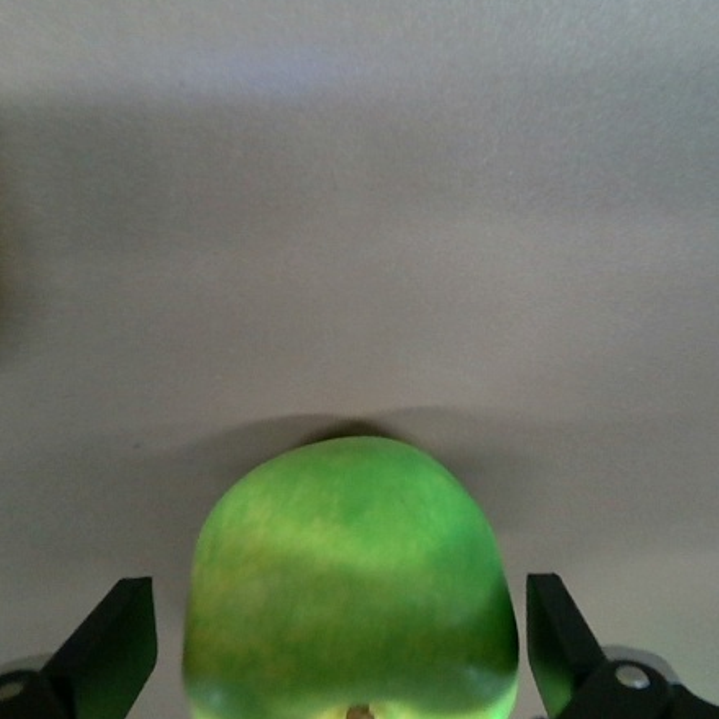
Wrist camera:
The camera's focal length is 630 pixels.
[request] How much left-right adjustment before the fingers are lined up with the apple near (352, 623) (centimetres)?
[reply] right: 0.4 centimetres
[request] Depth estimate for the apple near (352, 623), please. Give it in centimetres.
[reply] about 12.1 centimetres
